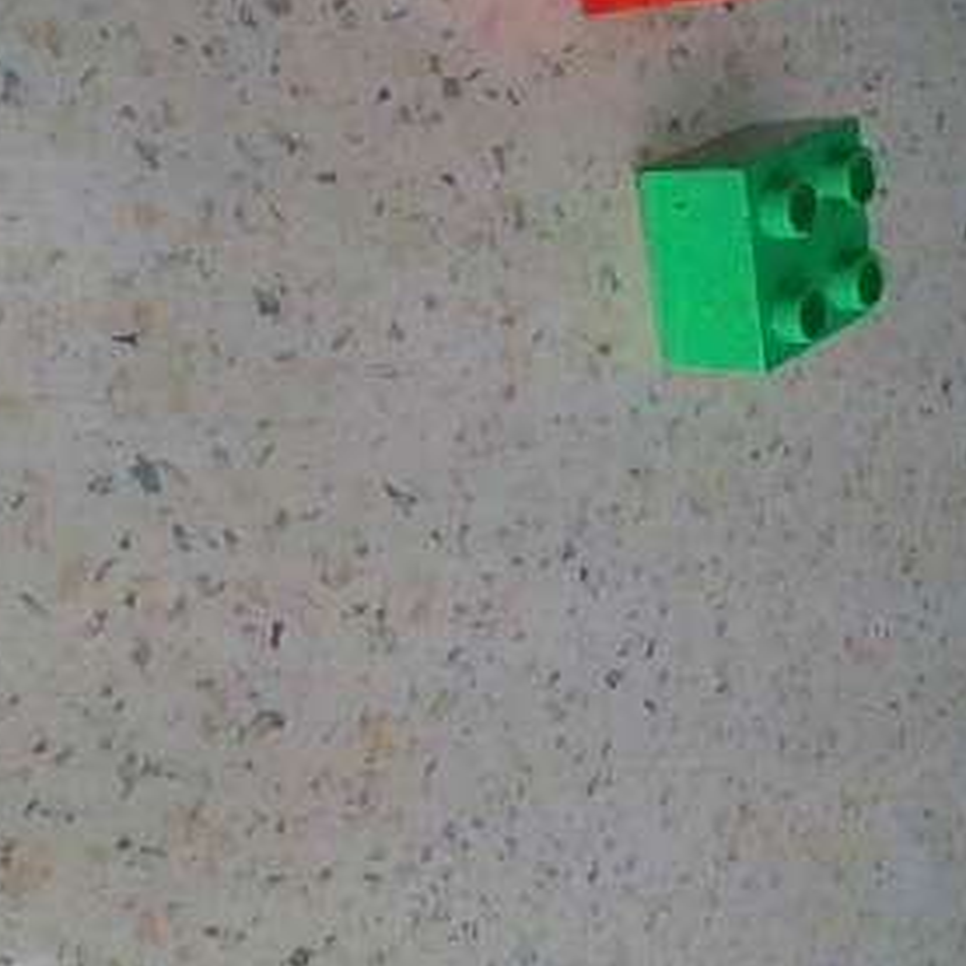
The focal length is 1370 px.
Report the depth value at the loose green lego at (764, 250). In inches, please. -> ~7.9 inches
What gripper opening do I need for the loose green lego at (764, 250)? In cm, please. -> ~3.6 centimetres
